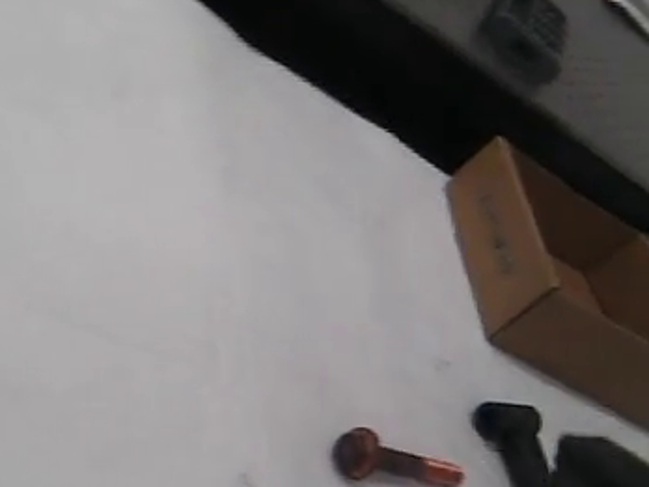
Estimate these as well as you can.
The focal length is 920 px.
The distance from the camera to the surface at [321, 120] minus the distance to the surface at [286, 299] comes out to 156 mm.
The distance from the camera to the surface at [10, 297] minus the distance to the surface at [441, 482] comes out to -86 mm.
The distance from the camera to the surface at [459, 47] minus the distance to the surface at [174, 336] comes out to 298 mm.
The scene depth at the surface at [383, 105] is 647 mm.
